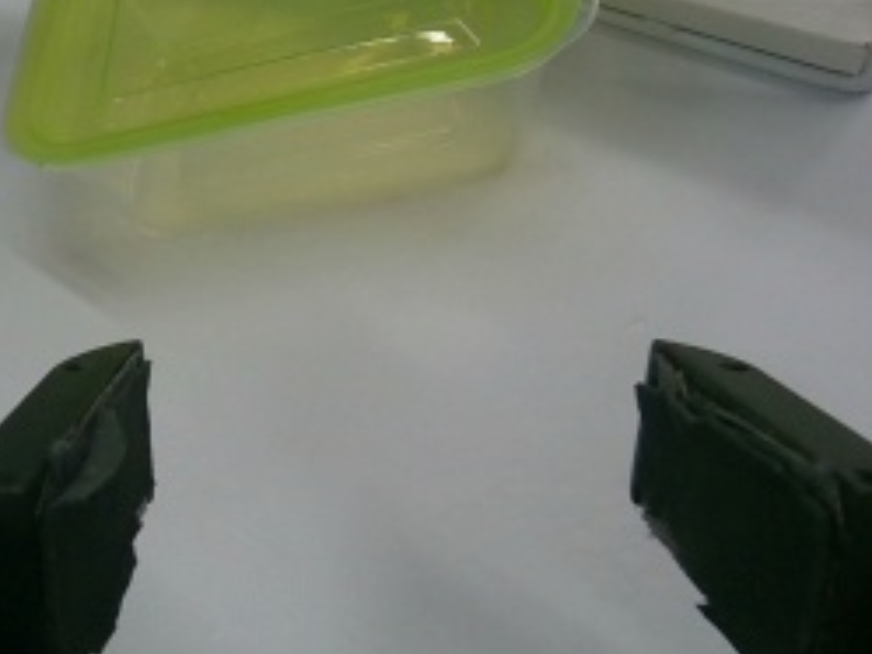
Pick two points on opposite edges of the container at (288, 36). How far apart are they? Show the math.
True span ≈ 15.1 cm
Edges: (12, 89), (523, 89)
Span in the image = 523 - 12 = 511 px
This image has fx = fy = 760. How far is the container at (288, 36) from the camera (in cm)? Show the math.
Depth = focal length * true span / span in the image = 760 * 15.1 / 511 = 22.5 cm
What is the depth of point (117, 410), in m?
0.088
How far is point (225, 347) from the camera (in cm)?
21.5
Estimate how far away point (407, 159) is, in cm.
23.1
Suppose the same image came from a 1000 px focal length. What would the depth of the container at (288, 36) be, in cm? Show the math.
Depth = focal length * true span / span in the image = 1000 * 15.1 / 511 = 29.5 cm
